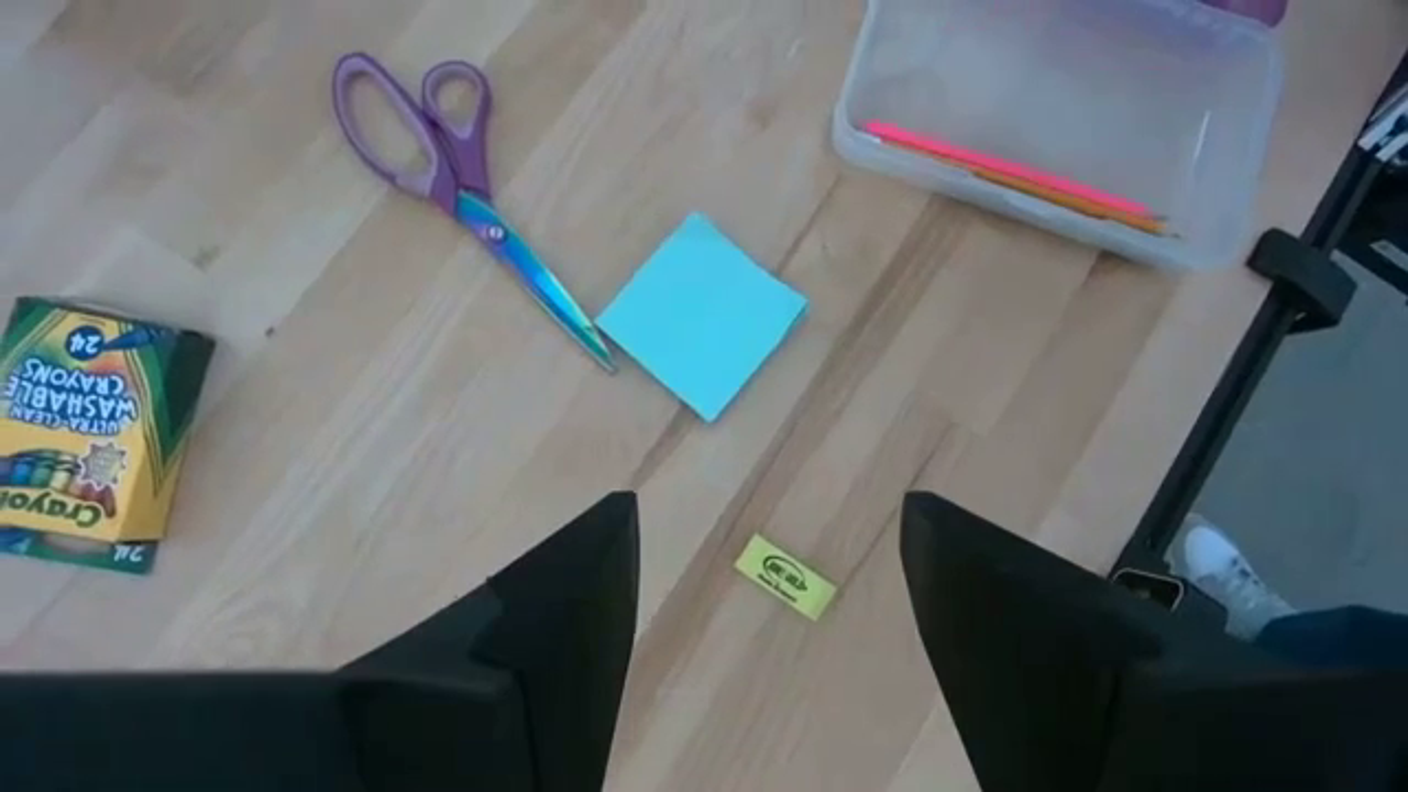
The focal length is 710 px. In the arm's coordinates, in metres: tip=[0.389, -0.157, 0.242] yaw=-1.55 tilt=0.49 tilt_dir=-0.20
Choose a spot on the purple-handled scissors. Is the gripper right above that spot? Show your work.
Purple-handled scissors: pixel (452, 183)
Spot straight below the gripper: (674, 507)
Offset right in the picture ≈ -0.113 m
Offset up in the picture ≈ 0.161 m
Picture right, in the arm's axes = (cos(yaw), sin(yaw)) = (cos(-1.55), sin(-1.55)) = (0.021, -1.000)
Picture up, in the arm's axes = (-sin(yaw), cos(yaw)) = (1.000, 0.021)
Move = offset right × picture right + offset up × picture up = -0.113 × (0.021, -1.000) + 0.161 × (1.000, 0.021) = (0.159, 0.116) m
Goal = tip + move = (0.389, -0.157) + (0.159, 0.116) = (0.548, -0.041) m
Length of the move = √(0.159² + 0.116²) = 0.197 m
Lined up (within 0.02 m)? 0.197 ≥ 0.02, so no
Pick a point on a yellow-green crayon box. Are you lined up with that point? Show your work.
Yellow-green crayon box: pixel (100, 370)
Spot straight below the gripper: (674, 507)
Offset right in the picture ≈ -0.256 m
Offset up in the picture ≈ 0.061 m
Picture right, in the arm's axes = (cos(yaw), sin(yaw)) = (cos(-1.55), sin(-1.55)) = (0.021, -1.000)
Picture up, in the arm's axes = (-sin(yaw), cos(yaw)) = (1.000, 0.021)
Move = offset right × picture right + offset up × picture up = -0.256 × (0.021, -1.000) + 0.061 × (1.000, 0.021) = (0.056, 0.257) m
Goal = tip + move = (0.389, -0.157) + (0.056, 0.257) = (0.445, 0.100) m
Length of the move = √(0.056² + 0.257²) = 0.263 m
Lined up (within 0.02 m)? 0.263 ≥ 0.02, so no
